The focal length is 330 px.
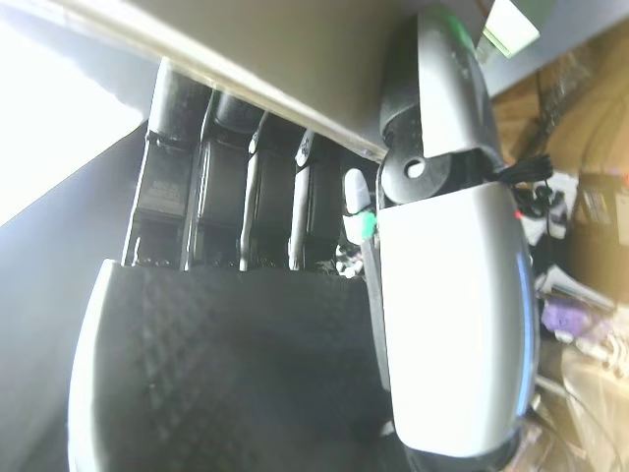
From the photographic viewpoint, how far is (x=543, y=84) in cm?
82.7

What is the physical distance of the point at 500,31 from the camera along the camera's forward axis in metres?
0.274
